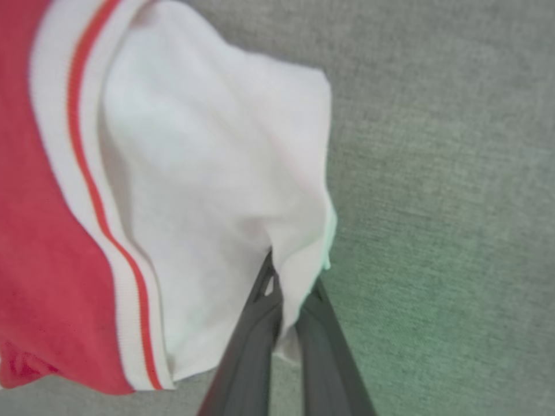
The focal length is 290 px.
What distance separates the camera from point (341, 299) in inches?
4.21

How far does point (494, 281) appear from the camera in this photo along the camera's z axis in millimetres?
98

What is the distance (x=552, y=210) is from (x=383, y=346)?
0.247 ft

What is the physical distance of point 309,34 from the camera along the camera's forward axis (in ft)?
0.335

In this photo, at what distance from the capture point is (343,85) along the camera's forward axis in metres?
0.101

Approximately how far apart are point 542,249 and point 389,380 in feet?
0.234

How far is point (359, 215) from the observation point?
0.103 metres

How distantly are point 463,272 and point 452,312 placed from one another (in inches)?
0.59

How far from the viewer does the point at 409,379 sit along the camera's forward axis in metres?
0.107

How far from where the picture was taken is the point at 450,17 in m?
0.096

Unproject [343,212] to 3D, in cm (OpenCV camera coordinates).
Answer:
(2.4, 0.2, 10.4)

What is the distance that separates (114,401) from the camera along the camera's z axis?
0.136 m

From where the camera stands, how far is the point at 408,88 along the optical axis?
3.88 inches

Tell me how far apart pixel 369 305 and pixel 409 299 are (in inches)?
0.56

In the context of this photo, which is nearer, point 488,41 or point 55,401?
point 488,41

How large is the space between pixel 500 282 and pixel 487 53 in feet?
0.259

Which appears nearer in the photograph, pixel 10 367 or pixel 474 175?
pixel 474 175

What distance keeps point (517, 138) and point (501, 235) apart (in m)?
0.033

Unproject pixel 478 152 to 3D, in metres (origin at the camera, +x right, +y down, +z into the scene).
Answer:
(0.069, -0.019, 0.097)

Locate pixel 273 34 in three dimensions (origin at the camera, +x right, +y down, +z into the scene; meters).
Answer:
(-0.002, -0.063, 0.104)

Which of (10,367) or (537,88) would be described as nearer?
(537,88)
